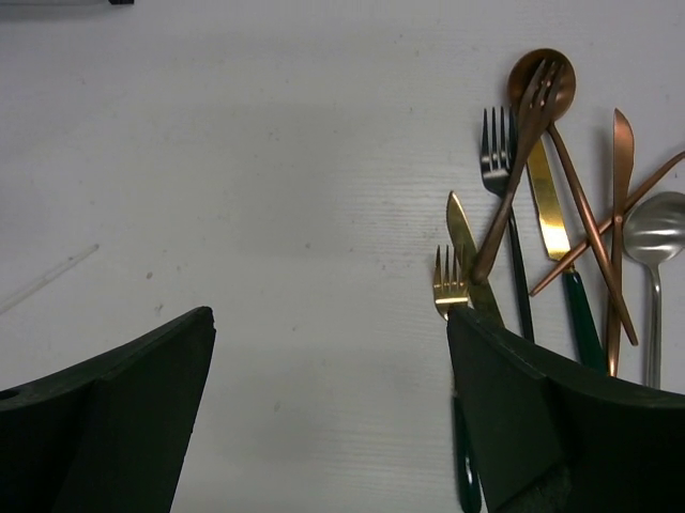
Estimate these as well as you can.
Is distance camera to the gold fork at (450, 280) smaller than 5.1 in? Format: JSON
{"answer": false}
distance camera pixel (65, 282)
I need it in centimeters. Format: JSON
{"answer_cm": 33.9}
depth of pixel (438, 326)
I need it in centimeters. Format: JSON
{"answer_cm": 30.8}
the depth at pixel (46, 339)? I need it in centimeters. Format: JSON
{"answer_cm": 33.8}
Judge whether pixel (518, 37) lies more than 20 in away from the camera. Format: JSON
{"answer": false}
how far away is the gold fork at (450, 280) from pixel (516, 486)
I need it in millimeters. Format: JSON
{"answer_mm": 224}
